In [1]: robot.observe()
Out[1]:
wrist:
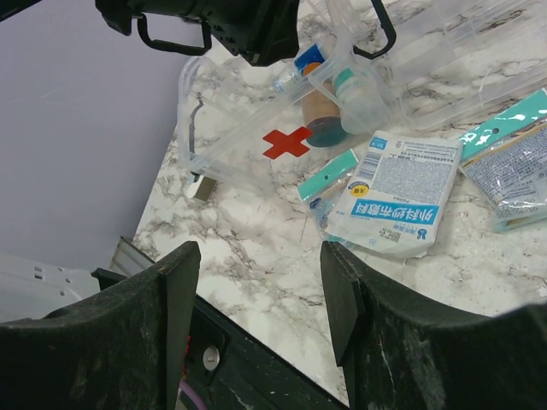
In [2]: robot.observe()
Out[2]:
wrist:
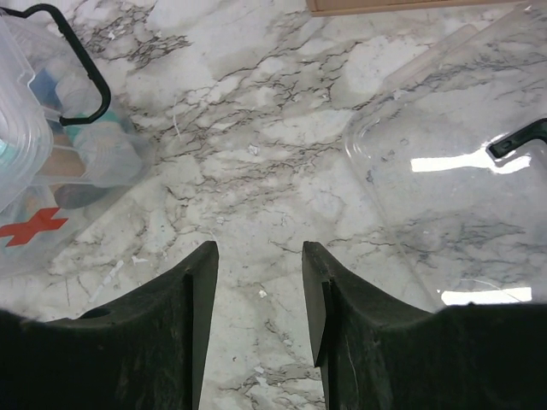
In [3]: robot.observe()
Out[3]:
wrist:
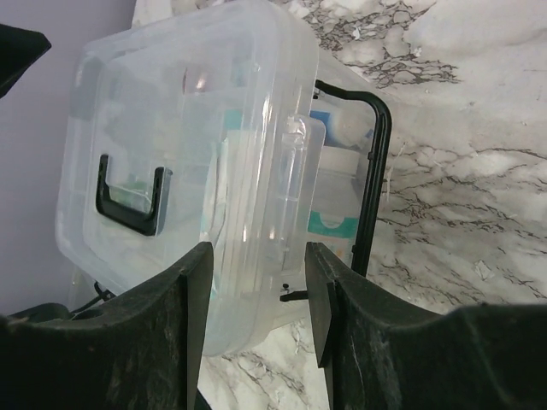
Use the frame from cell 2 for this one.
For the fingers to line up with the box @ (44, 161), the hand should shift 13.8 cm to the left.
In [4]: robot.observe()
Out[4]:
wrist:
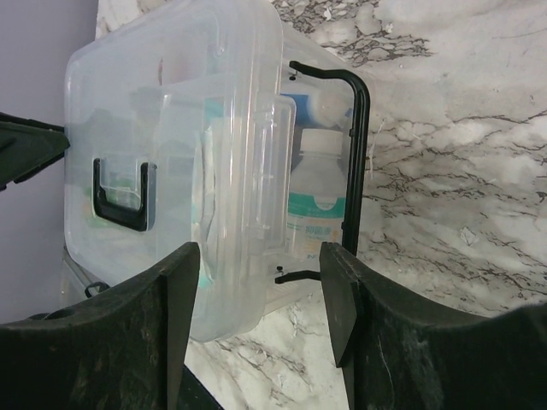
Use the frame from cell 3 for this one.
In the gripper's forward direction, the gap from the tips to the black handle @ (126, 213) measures 5.5 cm.
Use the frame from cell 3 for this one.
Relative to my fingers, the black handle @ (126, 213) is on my left.
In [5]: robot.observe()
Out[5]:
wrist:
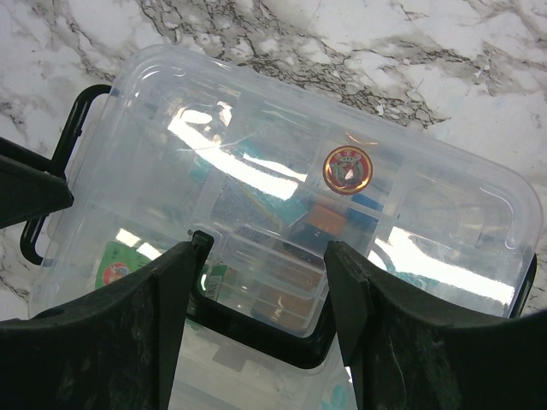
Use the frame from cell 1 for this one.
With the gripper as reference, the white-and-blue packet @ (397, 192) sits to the right.
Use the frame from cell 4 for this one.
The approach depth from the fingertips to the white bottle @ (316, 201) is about 6.0 cm.
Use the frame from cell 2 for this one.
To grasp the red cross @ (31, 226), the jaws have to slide left.
